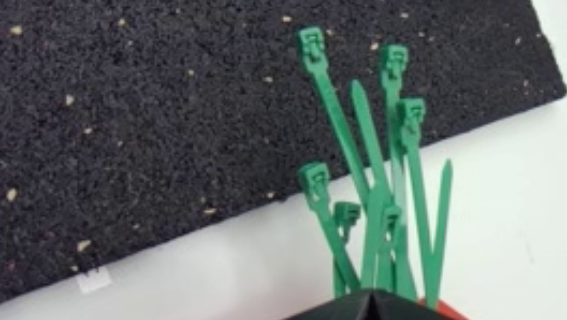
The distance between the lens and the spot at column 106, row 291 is 20 cm.
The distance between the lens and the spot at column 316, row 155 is 23 cm.
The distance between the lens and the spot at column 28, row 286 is 18 cm.
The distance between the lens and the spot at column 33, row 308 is 19 cm.
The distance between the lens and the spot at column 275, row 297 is 22 cm.
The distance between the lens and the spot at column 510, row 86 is 28 cm.
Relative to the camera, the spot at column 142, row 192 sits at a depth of 20 cm.
